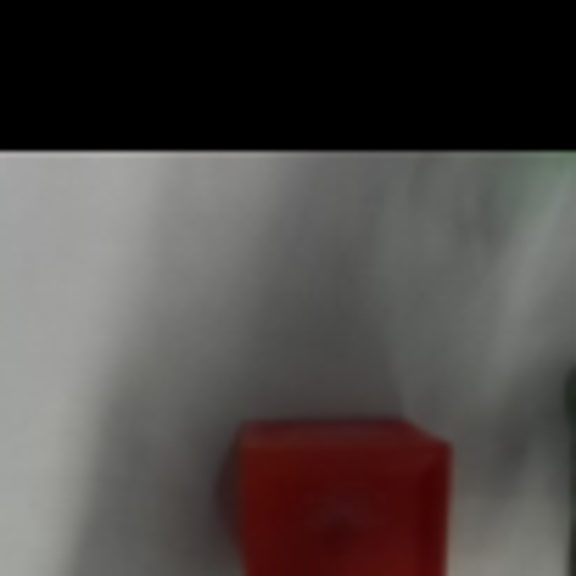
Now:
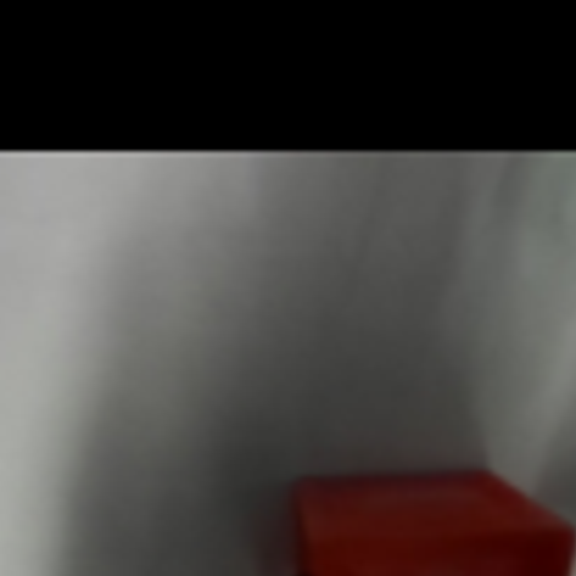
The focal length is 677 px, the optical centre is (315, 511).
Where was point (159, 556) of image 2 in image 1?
[129, 483]
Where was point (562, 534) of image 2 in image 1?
[443, 449]
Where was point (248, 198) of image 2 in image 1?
[209, 188]
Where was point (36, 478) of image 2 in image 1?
[29, 413]
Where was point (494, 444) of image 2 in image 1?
[409, 398]
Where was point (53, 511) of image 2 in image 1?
[42, 442]
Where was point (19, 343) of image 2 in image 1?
[18, 301]
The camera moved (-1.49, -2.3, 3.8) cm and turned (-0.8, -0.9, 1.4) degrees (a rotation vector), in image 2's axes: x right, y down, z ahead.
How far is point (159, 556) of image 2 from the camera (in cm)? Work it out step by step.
In image 1: (129, 483)
Lens distortion: small
Without the rotation = (129, 483) rotated by (0.8, 0.9, -1.4) degrees = (140, 478)
Shift in y = 478 − 556 = -78 px
Pixels from centre = 478 − 511 = -33 px
Depth = (focal length × move down − pixels from centre × move ahead) / shift = (677 × (-2.3) − (-33) × 3.8) / (-78) = (-1557.1 − (-125.4)) / (-78) = -1431.7 / (-78) = 18.4 cm
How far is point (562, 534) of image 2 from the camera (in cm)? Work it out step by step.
In image 1: (443, 449)
Lens distortion: small
Without the rotation = (443, 449) rotated by (0.8, 0.9, -1.4) degrees = (453, 436)
Shift in x = 453 − 562 = -109 px
Pixels from centre = 453 − 315 = 138 px
Depth = (focal length × move right − pixels from centre × move ahead) / shift = (677 × (-1.49) − 138 × 3.8) / (-109) = (-1008.73 − 524.4) / (-109) = -1533.13 / (-109) = 14.1 cm
